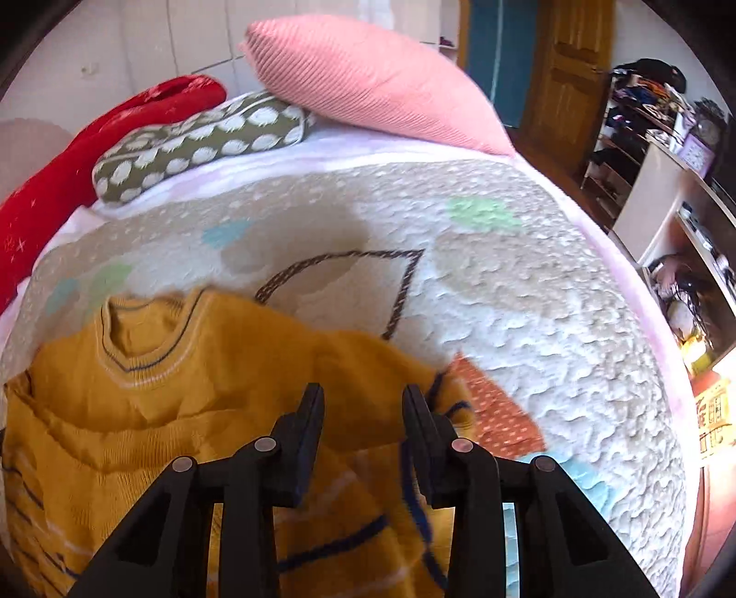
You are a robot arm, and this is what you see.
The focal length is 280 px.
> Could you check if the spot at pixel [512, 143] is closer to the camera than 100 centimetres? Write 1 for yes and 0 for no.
0
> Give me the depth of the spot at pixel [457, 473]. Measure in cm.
6.9 centimetres
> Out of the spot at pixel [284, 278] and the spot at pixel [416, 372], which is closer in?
the spot at pixel [416, 372]
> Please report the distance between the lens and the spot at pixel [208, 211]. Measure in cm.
27.0 centimetres
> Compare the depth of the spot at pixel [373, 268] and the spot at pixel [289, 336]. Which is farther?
the spot at pixel [373, 268]
